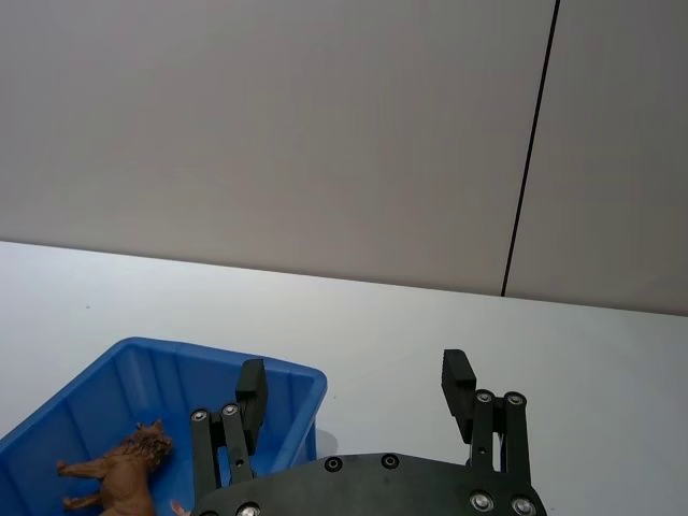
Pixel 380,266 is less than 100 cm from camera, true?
yep
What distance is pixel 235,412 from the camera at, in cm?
15.1 cm
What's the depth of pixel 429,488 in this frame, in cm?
10.7 cm
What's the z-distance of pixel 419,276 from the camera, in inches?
22.1 in
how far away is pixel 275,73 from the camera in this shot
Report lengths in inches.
19.1 in
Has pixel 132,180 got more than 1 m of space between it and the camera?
nope
